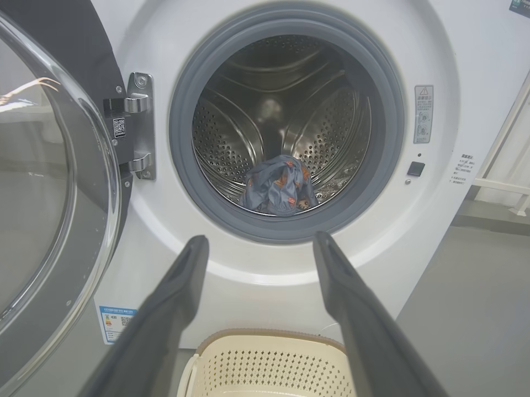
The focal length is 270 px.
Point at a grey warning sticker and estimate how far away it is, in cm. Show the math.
Pixel: (423, 113)
Edges: (422, 143), (424, 86)
Apparent size = √((424 − 422)² + (143 − 86)²) = 57 px
True size ≈ 7.8 cm
Depth = focal length × true size / apparent size = 270 × 7.8 / 57 = 36.9 cm
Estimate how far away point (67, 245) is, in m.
0.237
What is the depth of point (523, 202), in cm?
126.9
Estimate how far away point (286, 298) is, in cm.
47.8
